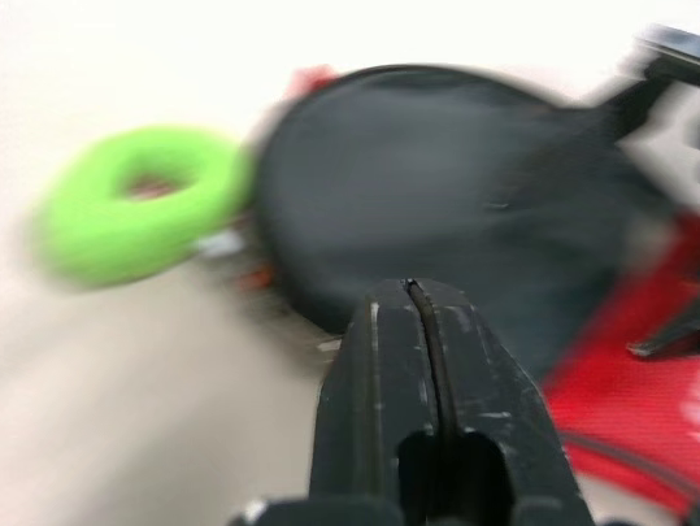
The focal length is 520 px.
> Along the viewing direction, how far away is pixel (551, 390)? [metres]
0.154 m.
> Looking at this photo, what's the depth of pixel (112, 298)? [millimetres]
175 mm.
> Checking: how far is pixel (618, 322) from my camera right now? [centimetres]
17.4 cm.
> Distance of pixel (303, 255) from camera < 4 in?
No.
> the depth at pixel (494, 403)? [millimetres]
63 mm.
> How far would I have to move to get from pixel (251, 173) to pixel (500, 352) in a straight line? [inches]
5.8 in.
